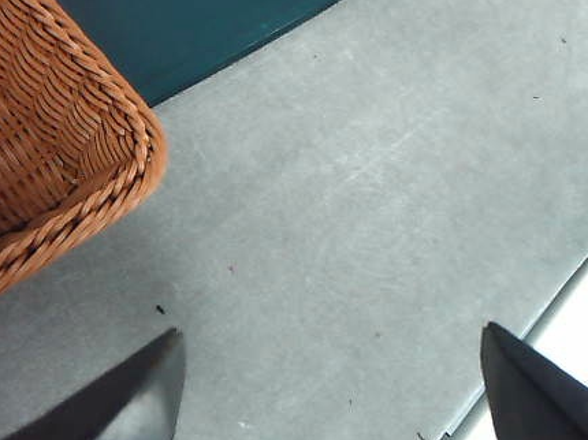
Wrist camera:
- How far back from the lens is pixel x=147, y=249?
- 0.336 metres from the camera.
- Tell me the distance from the viewpoint to pixel x=476, y=178.
- That's 0.418 metres.
- Please determine how far apart pixel x=438, y=70 and pixel x=559, y=278 are.
- 0.169 metres
- In this picture, how far from the camera is pixel x=533, y=273?
- Maybe 0.404 metres.
- Let me know whether pixel x=375, y=19 is farther from the camera than 0.2 metres.
- Yes.
- What's the 3D distance pixel x=375, y=19 to pixel x=212, y=375?
- About 0.273 metres, straight-line.
- How far is pixel x=212, y=375 from where the picture was taken?
- About 0.323 metres from the camera.
